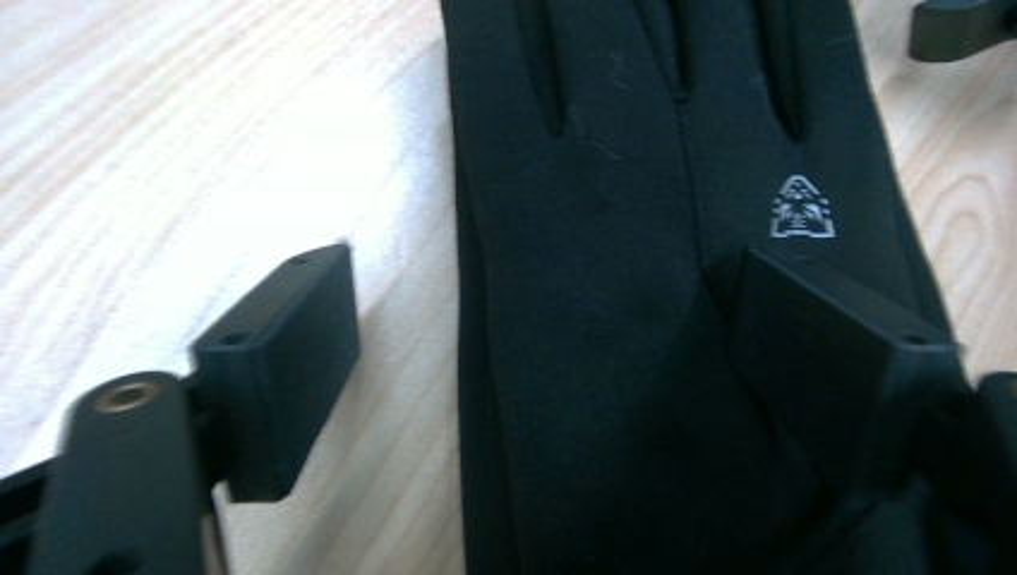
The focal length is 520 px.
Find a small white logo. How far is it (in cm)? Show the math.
Location: (802, 219)
Edge pixels: (774, 205), (829, 208)
Size in the image = √((829 - 774)² + (208 - 205)²) = 55 px
Physical size ≈ 1.1 cm
Distance = focal length · physical size / size in the image = 520 · 1.1 / 55 = 10.4 cm
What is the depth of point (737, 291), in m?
0.096
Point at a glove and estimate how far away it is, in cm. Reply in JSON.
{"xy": [668, 137], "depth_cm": 10.7}
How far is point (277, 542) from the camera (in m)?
0.092
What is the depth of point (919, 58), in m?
0.146
